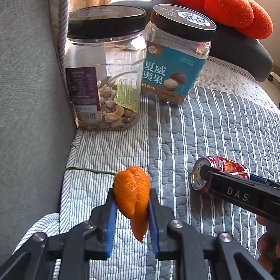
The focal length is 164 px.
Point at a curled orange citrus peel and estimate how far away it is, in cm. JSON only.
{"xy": [132, 195], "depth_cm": 9.6}
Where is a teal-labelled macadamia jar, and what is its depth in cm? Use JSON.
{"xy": [176, 57], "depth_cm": 18.6}
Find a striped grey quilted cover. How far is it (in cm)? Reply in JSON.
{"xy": [213, 124], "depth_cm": 27.4}
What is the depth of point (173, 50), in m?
0.18
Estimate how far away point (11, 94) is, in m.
0.07
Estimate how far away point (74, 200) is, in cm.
19.5
